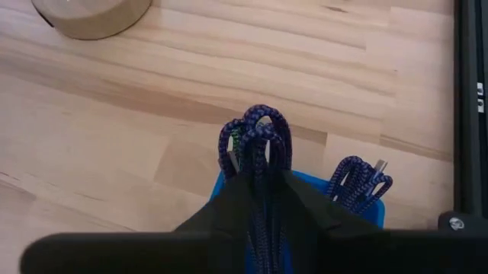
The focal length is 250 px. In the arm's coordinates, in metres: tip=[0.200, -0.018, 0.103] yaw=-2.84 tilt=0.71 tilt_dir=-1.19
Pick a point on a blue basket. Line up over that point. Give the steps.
Blue basket: at (364, 209)
Going straight down, the gripper lands at: (265, 180)
Gap right in the image ≈ 0.063 m
Gap up in the image ≈ -0.010 m
Image right, in the arm's axes = (cos(yaw), sin(yaw)) = (cos(-2.84), sin(-2.84)) = (-0.955, -0.297)
Image up, in the arm's axes = (-sin(yaw), cos(yaw)) = (0.297, -0.955)
Move = gap right × image right + gap up × image up = 0.063 × (-0.955, -0.297) + (-0.010) × (0.297, -0.955) = (-0.063, -0.009) m
Goal = tip + move = (0.200, -0.018) + (-0.063, -0.009) = (0.137, -0.027) m
Length of the move = √((-0.063)² + (-0.009)²) = 0.064 m
Lined up before moving (within 0.02 m)? 0.064 ≥ 0.02, so no
